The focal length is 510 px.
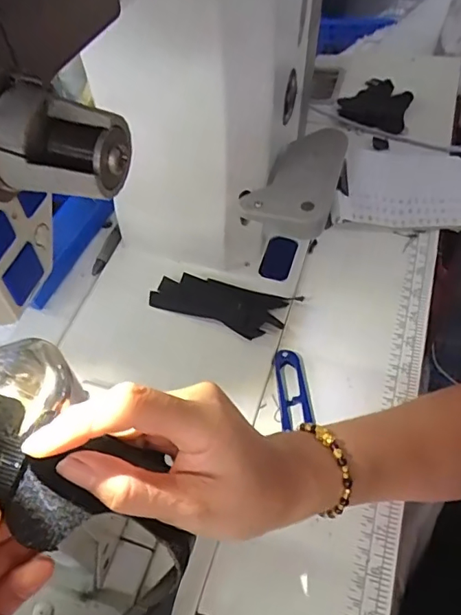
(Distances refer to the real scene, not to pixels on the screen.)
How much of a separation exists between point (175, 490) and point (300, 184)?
273mm

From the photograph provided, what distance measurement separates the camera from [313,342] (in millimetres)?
433

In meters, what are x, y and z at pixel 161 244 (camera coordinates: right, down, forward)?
(-0.064, -0.059, 0.474)

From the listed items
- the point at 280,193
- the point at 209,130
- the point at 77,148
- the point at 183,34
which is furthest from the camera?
the point at 280,193

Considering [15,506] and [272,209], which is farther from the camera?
[272,209]

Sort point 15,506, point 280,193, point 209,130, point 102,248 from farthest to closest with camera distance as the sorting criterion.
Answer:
point 102,248 → point 280,193 → point 209,130 → point 15,506

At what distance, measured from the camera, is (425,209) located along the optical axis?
19.44 inches

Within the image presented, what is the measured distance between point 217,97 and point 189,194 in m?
0.096

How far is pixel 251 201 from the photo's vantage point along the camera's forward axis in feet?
1.329

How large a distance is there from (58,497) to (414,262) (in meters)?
0.373

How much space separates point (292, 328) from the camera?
444mm

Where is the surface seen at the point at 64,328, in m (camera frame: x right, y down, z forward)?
(-0.147, 0.018, 0.455)

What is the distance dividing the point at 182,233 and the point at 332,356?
0.561ft

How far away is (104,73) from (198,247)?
0.540 feet

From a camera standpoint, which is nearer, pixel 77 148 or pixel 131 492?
pixel 77 148

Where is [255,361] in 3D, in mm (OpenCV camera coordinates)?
(21, 45, 425)

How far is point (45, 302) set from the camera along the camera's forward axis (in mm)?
468

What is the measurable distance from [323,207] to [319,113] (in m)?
0.273

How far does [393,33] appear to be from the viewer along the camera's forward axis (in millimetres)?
865

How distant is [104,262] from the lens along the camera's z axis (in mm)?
487

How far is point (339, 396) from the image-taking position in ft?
1.313

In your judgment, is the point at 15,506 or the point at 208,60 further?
the point at 208,60

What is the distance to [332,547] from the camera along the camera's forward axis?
1.120 feet
